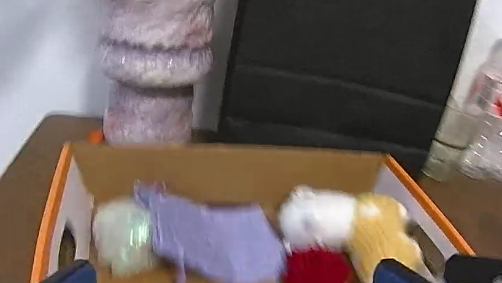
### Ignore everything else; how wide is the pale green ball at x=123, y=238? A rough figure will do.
around 0.05 m

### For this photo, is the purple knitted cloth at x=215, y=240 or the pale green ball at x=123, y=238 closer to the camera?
the pale green ball

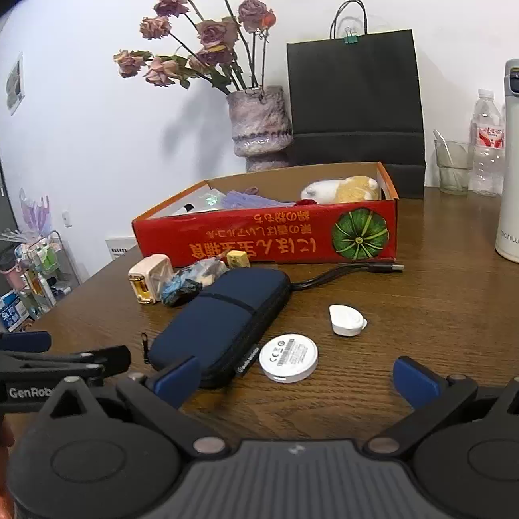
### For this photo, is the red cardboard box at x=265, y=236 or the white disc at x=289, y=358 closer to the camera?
the white disc

